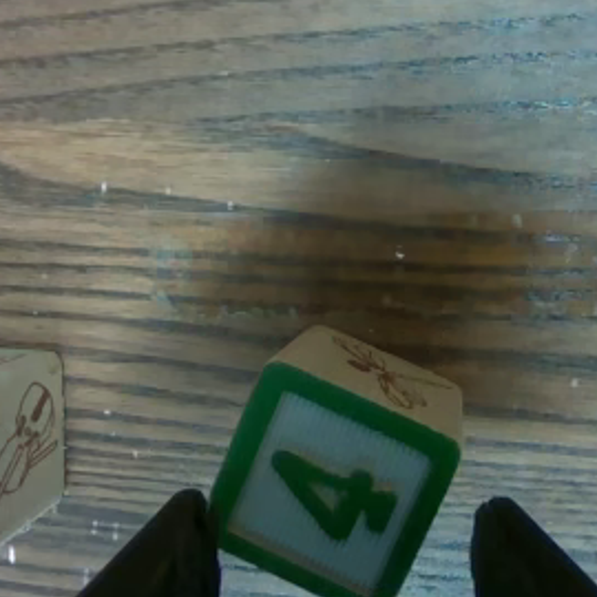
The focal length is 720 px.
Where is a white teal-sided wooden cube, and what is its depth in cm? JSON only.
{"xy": [348, 441], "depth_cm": 9.0}
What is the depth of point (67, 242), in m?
0.134
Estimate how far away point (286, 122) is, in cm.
12.7
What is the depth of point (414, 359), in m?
0.128
